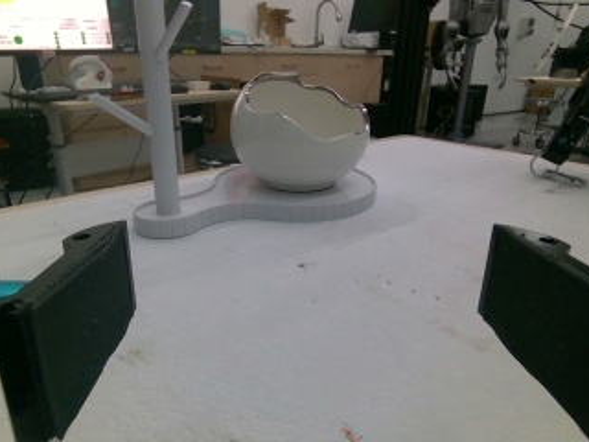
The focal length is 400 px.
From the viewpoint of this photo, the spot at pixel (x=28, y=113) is 192.7 cm away.
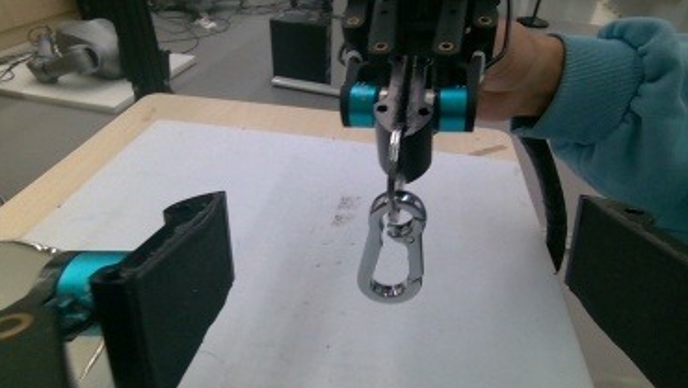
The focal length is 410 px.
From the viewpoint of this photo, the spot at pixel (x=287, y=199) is 45.4 cm away.
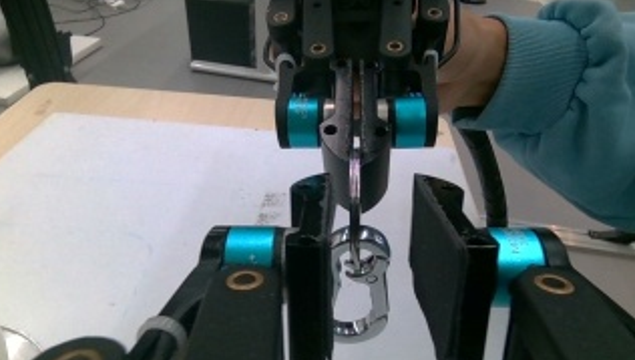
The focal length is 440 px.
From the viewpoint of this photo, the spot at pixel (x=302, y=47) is 15.4 cm away.
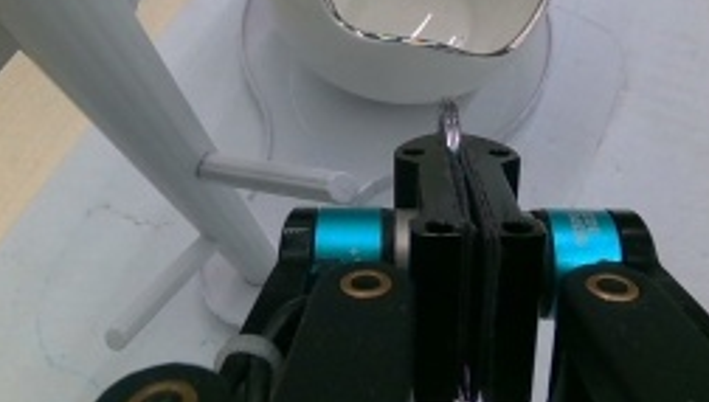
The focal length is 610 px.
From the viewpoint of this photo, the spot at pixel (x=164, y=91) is 13.3 cm away.
